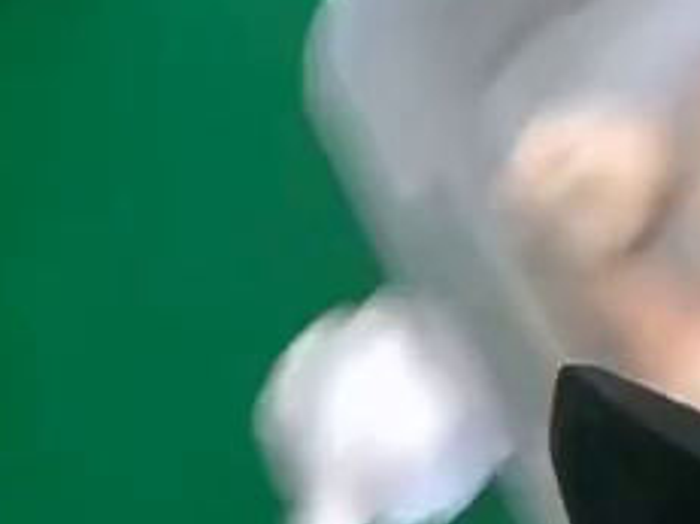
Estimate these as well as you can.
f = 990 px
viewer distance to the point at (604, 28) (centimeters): 25
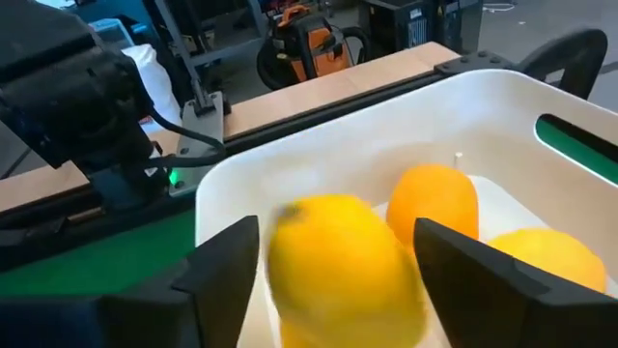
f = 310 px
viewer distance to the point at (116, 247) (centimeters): 27
